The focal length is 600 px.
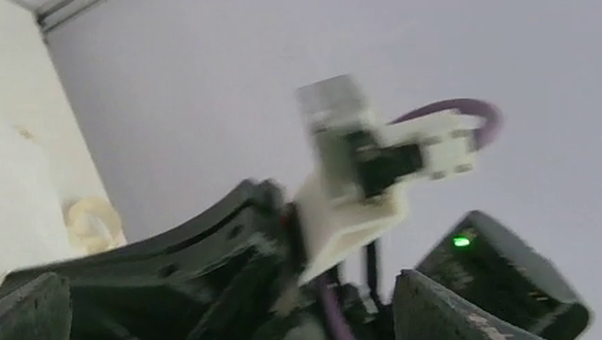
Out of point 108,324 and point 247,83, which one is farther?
point 247,83

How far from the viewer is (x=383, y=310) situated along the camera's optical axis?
0.902ft

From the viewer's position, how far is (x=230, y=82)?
2.622ft

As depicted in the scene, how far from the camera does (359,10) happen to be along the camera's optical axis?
782 millimetres

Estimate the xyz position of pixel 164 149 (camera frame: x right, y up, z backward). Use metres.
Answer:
(-0.188, 0.028, -0.806)

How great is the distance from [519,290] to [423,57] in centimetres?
55.6

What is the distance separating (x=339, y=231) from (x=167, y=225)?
1.991ft

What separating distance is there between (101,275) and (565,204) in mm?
627

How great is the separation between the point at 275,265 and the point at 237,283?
0.016 metres

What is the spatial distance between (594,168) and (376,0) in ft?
1.070

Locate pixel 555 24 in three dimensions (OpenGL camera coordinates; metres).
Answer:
(0.295, 0.169, -0.749)

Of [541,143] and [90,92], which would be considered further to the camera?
[90,92]

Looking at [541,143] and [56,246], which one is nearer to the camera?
[56,246]

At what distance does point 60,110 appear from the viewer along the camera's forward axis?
2.332 ft

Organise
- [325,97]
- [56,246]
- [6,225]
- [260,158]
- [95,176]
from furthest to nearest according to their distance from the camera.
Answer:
[260,158] > [95,176] > [56,246] > [6,225] > [325,97]

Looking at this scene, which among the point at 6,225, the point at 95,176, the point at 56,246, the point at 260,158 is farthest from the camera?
the point at 260,158

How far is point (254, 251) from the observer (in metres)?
0.225

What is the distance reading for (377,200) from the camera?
0.228 m

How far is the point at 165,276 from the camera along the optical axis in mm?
234

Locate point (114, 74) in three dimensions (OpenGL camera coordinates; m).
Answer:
(-0.261, 0.133, -0.823)

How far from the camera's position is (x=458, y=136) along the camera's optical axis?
21.5 centimetres

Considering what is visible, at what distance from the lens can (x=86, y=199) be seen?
643 millimetres

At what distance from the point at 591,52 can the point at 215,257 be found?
2.141 ft
